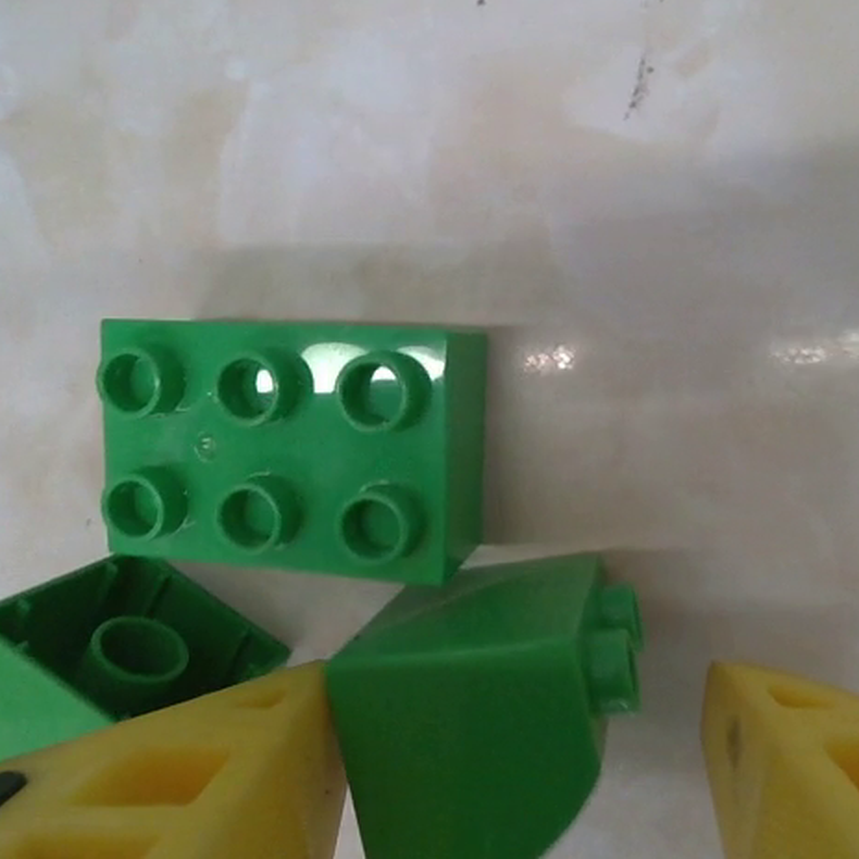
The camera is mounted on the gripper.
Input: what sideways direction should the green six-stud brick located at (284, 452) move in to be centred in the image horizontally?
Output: Right
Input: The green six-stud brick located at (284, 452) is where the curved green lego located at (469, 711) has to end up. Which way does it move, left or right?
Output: Left
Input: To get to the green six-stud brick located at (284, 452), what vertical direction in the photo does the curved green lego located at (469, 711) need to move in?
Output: Up
